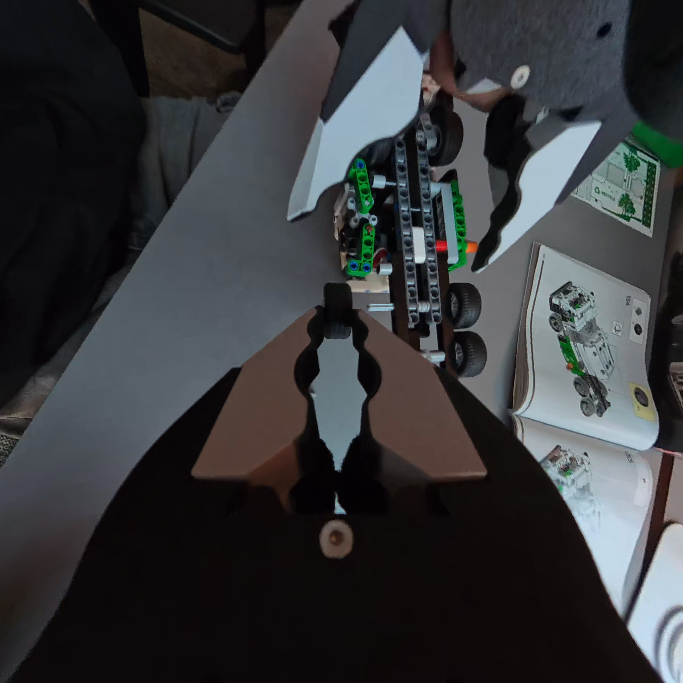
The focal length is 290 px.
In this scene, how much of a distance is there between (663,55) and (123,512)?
0.515 ft

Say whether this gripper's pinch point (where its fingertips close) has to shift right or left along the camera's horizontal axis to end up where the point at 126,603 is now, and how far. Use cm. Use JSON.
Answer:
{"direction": "left", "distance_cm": 3.1}

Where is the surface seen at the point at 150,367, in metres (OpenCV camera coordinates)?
(-0.142, 0.019, 0.213)

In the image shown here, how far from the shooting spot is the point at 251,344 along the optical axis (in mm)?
234

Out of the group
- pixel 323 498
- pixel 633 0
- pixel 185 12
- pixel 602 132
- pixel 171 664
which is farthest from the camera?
pixel 185 12

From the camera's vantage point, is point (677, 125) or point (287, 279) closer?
point (677, 125)

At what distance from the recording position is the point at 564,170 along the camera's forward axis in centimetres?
13.6

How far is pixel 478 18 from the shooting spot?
90mm

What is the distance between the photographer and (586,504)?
28.8cm

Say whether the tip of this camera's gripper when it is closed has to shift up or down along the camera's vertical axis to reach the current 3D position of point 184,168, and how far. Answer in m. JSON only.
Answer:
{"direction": "up", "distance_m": 0.193}

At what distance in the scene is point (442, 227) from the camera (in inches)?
7.57

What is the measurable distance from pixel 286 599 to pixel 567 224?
1.438ft

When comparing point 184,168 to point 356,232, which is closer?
point 356,232

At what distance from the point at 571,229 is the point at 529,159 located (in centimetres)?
27.9

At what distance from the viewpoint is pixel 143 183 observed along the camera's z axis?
323 millimetres

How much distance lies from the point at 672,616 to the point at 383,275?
49.0 centimetres

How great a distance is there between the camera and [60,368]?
28.3 centimetres

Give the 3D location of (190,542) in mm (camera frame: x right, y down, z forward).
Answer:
(-26, 35, 49)

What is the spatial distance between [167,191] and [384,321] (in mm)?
307

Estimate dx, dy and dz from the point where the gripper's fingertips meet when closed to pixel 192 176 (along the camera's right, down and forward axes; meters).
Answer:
(-0.120, -0.119, 0.081)

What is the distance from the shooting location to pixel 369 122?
0.392 feet

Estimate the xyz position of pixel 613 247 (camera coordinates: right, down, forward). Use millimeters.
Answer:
(334, -116, 352)

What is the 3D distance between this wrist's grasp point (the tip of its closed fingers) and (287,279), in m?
0.111

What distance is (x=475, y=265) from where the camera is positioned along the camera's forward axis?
198 millimetres

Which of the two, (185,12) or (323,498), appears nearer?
(323,498)

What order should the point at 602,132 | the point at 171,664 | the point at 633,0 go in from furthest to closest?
the point at 602,132, the point at 633,0, the point at 171,664

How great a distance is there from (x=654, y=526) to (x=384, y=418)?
464 millimetres
